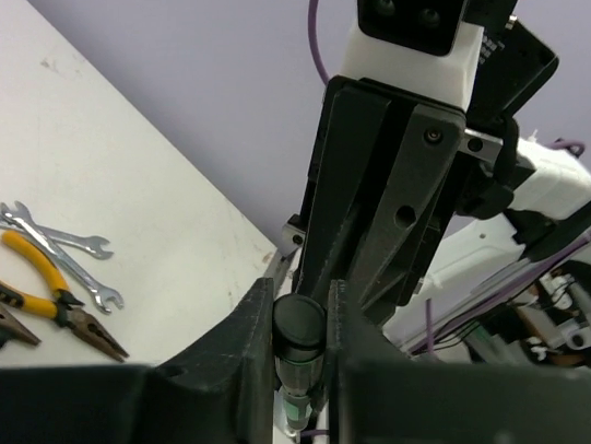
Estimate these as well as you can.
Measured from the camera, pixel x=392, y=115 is 17.7 cm away.
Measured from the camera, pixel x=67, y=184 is 51.8 cm away.
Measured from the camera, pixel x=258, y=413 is 7.9 cm away.
